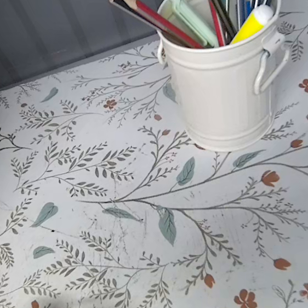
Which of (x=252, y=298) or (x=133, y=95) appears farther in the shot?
(x=133, y=95)

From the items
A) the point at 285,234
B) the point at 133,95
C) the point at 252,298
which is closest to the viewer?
the point at 252,298

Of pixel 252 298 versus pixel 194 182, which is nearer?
pixel 252 298

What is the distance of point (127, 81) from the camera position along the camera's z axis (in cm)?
45.3

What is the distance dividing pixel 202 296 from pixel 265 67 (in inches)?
6.78

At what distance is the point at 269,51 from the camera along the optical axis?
0.914ft

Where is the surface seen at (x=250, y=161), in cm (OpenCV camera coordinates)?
(8.8, 0.8, 34.6)

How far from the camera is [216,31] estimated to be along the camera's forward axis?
1.043ft

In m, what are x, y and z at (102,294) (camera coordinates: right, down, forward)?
(-0.045, 0.114, 0.308)

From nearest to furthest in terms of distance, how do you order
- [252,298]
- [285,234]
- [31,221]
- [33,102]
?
[252,298], [285,234], [31,221], [33,102]

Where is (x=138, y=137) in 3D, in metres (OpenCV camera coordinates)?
(-0.018, -0.015, 0.398)

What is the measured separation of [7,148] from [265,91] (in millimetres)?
301

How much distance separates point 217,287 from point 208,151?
127mm

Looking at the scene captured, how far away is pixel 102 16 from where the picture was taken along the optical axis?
0.492m

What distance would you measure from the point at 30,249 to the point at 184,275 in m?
0.155

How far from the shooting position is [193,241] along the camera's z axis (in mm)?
315

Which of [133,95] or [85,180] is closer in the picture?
[85,180]

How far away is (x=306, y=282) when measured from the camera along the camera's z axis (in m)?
0.274

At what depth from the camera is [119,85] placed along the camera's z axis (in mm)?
453

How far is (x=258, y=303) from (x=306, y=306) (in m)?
0.033

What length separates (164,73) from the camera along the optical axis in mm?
444

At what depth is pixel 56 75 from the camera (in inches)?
19.62

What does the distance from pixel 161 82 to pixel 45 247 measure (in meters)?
0.216
